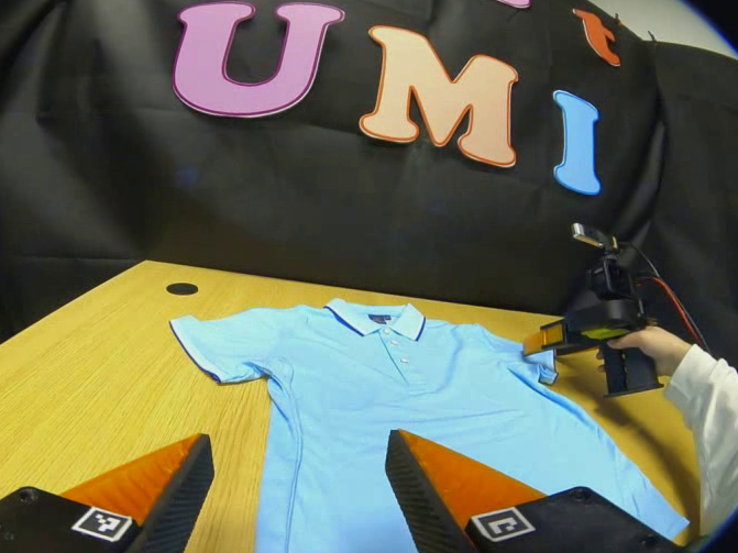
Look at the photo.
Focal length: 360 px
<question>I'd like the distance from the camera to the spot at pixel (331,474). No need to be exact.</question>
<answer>around 0.22 m</answer>
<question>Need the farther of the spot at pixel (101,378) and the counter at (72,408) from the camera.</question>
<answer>the spot at pixel (101,378)</answer>
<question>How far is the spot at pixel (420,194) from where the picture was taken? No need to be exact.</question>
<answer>around 0.65 m</answer>
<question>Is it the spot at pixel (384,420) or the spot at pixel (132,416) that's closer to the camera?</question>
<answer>the spot at pixel (132,416)</answer>
